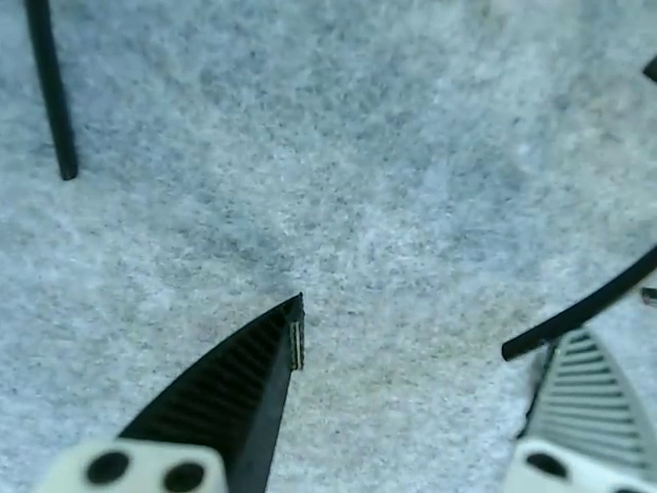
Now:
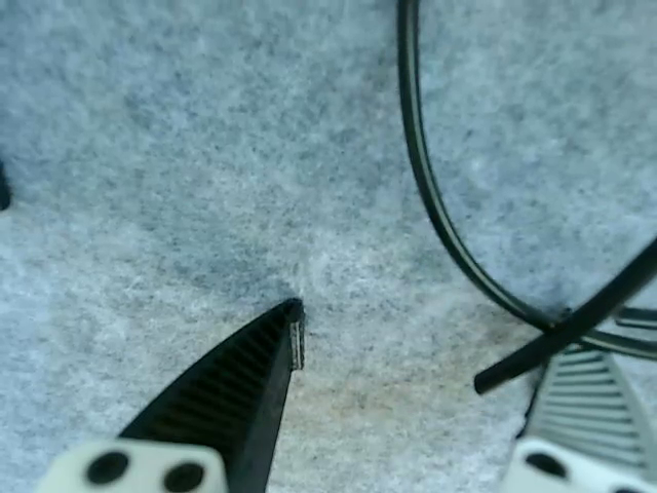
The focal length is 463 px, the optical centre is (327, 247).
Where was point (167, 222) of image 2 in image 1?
[225, 195]
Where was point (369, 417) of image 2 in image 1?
[394, 392]
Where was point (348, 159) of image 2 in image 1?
[402, 140]
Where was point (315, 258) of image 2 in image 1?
[360, 234]
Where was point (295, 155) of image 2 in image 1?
[353, 134]
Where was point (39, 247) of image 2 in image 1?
[97, 215]
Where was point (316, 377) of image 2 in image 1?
[348, 352]
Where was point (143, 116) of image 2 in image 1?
[214, 92]
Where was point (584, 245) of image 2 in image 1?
[611, 230]
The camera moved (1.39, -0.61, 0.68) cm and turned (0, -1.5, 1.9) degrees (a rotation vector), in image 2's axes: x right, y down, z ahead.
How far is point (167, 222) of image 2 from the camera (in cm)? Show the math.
Same point in image 1: (225, 195)
Lens distortion: small
Corrected for the turn = (225, 195) rotated by (0, 1.5, -1.9) degrees = (236, 198)
Disparity in x = 236 - 167 = 69 px
Pixels from centre = 236 - 327 = -91 px
Depth = (focal length · move right - pixels from centre · move ahead) / disparity = (463 · 1.39 - (-91) · 0.68) / 69 = (643.57 - (-61.88)) / 69 = 705.45 / 69 = 10.2 cm
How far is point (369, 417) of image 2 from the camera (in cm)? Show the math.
Same point in image 1: (394, 392)
Lens distortion: small
Corrected for the turn = (394, 392) rotated by (0, 1.5, -1.9) degrees = (411, 390)
Disparity in x = 411 - 369 = 42 px
Pixels from centre = 411 - 327 = 84 px
Depth = (focal length · move right - pixels from centre · move ahead) / disparity = (463 · 1.39 - 84 · 0.68) / 42 = (643.57 - 57.12) / 42 = 586.45 / 42 = 14.0 cm
